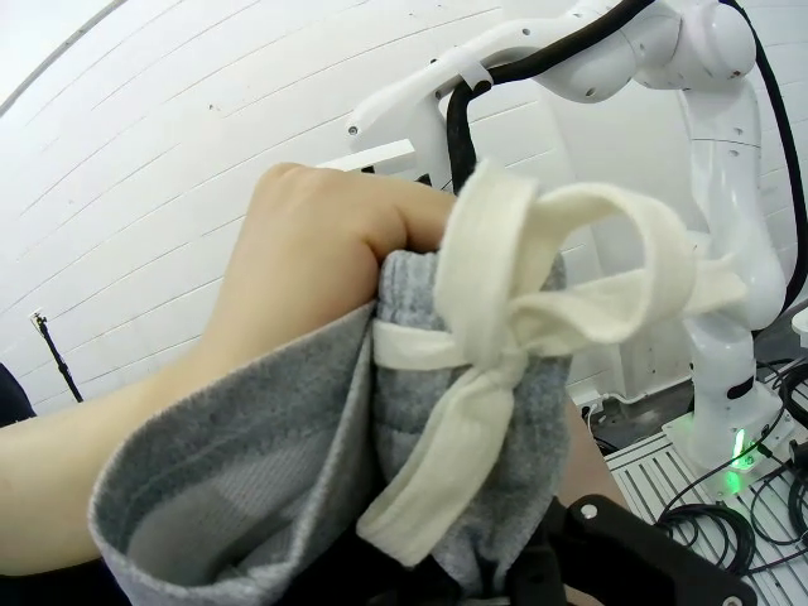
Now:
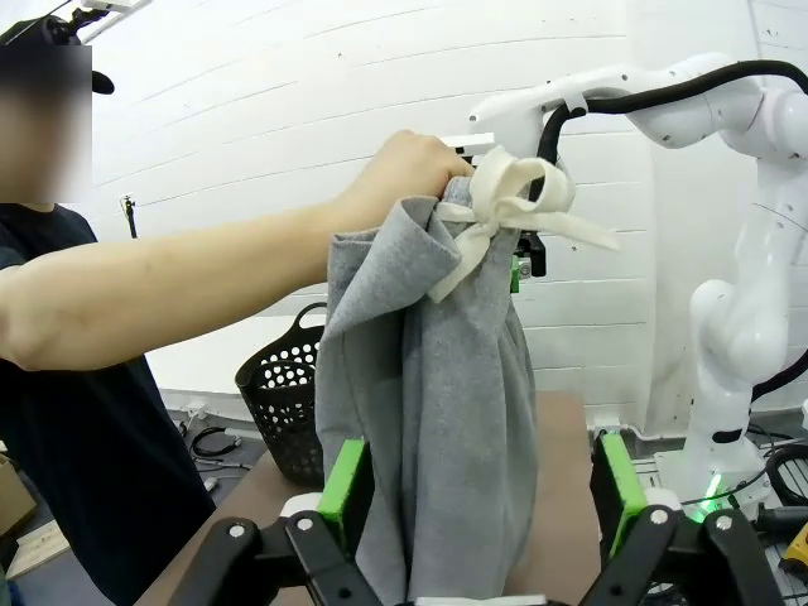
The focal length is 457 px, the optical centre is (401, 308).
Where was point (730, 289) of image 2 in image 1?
[703, 238]
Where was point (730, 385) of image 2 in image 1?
[728, 337]
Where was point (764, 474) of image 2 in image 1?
[784, 409]
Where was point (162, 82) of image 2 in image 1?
[41, 185]
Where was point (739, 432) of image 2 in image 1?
[751, 380]
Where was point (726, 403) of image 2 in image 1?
[729, 356]
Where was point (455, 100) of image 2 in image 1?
[339, 121]
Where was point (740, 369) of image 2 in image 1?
[739, 318]
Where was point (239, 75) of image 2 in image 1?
[114, 156]
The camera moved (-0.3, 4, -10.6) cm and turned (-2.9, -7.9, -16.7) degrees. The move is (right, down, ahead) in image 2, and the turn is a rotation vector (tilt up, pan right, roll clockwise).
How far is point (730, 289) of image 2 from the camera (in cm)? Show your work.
In image 1: (703, 238)
Lens distortion: too large to triangulate
Estimated depth ≈ 57.7 cm
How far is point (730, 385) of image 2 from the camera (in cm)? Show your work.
In image 1: (728, 337)
Lens distortion: too large to triangulate
Estimated depth ≈ 58.3 cm
